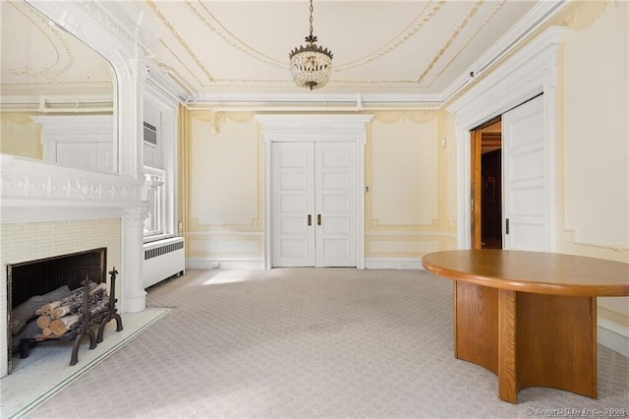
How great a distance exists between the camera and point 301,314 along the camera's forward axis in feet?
9.46

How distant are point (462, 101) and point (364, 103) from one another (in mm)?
1514

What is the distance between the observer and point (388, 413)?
4.90 ft

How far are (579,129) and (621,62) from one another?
513 mm

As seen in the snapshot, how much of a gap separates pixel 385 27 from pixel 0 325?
13.1ft

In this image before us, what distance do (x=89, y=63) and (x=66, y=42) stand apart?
238 mm

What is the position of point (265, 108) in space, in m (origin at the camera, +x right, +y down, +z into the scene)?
(-0.82, -1.70, 4.90)

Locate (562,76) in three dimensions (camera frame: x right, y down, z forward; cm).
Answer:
(222, -119, 259)

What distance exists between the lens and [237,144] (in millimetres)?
4992

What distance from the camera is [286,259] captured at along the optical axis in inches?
203

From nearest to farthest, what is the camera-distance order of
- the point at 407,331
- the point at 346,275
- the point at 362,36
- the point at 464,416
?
the point at 464,416 → the point at 407,331 → the point at 362,36 → the point at 346,275

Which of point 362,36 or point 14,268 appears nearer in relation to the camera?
point 14,268

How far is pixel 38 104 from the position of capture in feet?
6.64

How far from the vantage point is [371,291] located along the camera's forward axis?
368 centimetres

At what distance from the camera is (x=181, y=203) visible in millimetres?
4828

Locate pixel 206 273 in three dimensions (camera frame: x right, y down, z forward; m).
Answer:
(-1.73, 1.04, 4.66)

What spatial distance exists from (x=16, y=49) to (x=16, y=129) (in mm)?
520

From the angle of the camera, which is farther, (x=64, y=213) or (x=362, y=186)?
(x=362, y=186)

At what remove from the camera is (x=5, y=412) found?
1494 mm

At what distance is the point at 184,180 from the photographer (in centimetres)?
488

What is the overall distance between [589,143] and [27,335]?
4468mm

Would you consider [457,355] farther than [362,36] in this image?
No

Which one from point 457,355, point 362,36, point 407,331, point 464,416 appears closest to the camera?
point 464,416
